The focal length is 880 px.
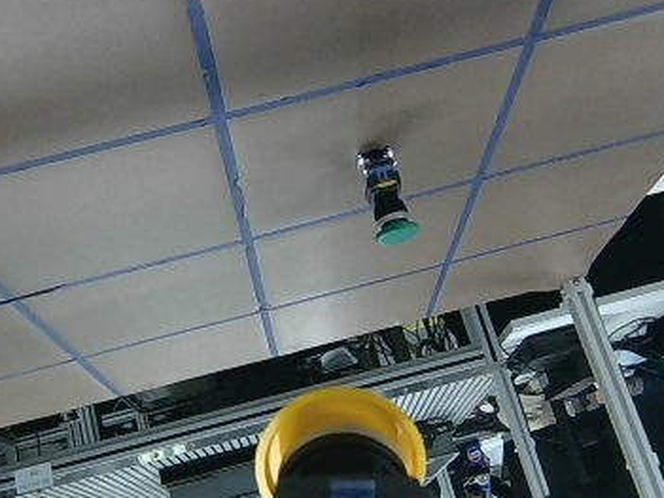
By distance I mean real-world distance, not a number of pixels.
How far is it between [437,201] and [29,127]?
0.457 m

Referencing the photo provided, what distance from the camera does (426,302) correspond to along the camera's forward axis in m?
1.267

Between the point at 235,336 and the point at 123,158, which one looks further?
the point at 235,336

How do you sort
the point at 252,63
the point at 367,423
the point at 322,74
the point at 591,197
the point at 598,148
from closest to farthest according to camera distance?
the point at 367,423, the point at 252,63, the point at 322,74, the point at 598,148, the point at 591,197

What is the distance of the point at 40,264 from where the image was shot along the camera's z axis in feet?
2.602

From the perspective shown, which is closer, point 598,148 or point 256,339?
point 598,148

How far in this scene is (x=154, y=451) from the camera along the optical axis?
1.854 meters

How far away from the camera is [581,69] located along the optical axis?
29.28 inches

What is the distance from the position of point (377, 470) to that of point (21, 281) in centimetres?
71.0

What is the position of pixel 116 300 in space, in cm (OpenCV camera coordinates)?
(-23.1, 5.4, 92.7)

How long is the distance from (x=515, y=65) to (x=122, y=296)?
0.465m

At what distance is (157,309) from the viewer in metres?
0.987

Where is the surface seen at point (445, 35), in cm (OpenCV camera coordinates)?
(7.9, -14.9, 63.7)

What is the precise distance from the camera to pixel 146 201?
29.20 inches

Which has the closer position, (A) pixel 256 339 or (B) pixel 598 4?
(B) pixel 598 4

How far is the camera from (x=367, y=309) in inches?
47.86

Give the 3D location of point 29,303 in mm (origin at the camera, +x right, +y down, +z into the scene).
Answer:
(-304, 55, 867)

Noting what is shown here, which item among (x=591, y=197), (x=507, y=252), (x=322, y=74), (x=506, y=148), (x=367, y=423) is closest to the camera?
(x=367, y=423)

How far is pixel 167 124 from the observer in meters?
0.640

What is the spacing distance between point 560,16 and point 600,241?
24.27 inches

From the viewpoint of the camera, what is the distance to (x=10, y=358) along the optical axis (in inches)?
39.66

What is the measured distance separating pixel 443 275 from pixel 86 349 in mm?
468

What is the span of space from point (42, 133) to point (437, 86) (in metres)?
0.302
